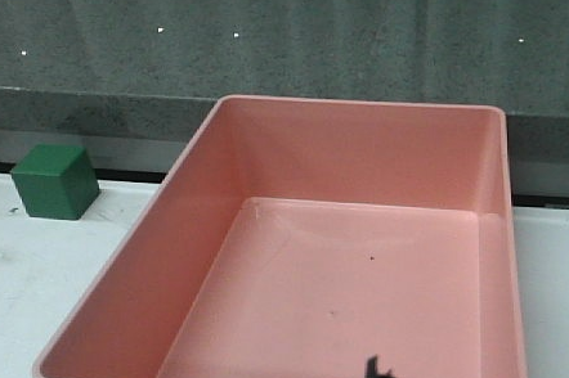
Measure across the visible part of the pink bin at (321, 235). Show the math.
Actual size ≈ 24.0 cm
Edges: (84, 297), (516, 297)
Size in the image = 516 − 84 = 432 px
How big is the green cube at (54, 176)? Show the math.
Actual size ≈ 6.6 cm
Edges: (54, 145), (54, 217)
Size in the image = 217 − 145 = 72 px
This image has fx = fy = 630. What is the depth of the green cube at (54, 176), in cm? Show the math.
Depth = focal length × actual size ÷ size in the image = 630 × 6.6 ÷ 72 = 57.8 cm
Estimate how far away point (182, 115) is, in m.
0.575
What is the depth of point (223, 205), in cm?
54.5
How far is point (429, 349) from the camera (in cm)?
45.3
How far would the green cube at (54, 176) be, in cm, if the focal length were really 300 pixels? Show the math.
Depth = focal length × actual size ÷ size in the image = 300 × 6.6 ÷ 72 = 27.5 cm
